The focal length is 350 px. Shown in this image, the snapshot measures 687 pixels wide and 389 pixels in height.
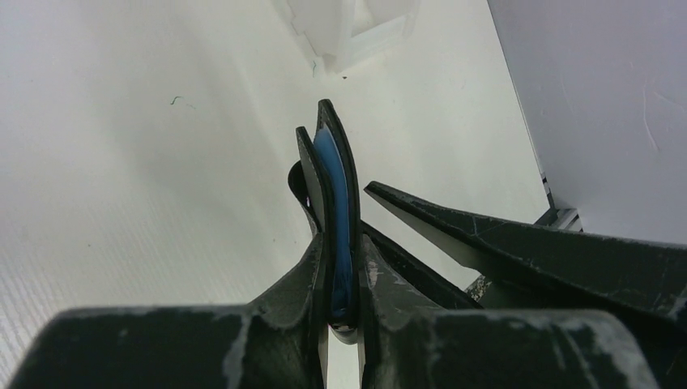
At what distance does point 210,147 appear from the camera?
0.280 meters

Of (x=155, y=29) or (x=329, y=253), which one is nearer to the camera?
(x=329, y=253)

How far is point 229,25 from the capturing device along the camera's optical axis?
0.980 ft

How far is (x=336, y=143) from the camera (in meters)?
0.120

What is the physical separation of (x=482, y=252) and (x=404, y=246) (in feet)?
0.891

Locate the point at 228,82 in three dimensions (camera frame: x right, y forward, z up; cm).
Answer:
(-10.1, 29.3, 9.5)

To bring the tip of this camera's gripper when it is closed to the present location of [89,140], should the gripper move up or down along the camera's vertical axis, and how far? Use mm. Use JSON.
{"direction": "up", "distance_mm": 56}

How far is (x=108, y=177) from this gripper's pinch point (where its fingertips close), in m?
0.188

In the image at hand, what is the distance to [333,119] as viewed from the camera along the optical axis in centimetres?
12.3

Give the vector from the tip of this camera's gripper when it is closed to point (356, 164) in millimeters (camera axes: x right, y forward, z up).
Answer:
(10, 216, 51)

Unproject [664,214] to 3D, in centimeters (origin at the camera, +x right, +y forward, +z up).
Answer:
(50.6, 55.5, -3.0)

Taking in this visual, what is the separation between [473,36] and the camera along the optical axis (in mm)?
512

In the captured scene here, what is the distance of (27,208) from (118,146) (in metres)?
0.063

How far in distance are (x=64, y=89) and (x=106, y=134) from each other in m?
0.036

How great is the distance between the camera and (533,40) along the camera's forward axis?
59.4 cm

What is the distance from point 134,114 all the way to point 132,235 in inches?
3.41

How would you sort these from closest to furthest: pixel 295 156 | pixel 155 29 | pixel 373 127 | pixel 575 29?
1. pixel 155 29
2. pixel 295 156
3. pixel 373 127
4. pixel 575 29

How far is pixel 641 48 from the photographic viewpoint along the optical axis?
49.6 centimetres

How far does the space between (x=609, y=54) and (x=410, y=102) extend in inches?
13.94

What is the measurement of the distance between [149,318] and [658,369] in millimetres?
111

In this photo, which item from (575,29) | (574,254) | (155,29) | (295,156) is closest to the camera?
(574,254)

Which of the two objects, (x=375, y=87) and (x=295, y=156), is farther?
(x=375, y=87)

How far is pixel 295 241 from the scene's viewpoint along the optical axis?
1.036 ft

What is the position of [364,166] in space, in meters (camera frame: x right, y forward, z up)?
(0.016, 0.370, 0.031)

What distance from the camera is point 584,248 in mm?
105

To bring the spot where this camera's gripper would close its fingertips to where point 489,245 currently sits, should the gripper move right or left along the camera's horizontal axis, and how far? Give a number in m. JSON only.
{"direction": "right", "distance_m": 0.051}

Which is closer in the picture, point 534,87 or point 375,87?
point 375,87
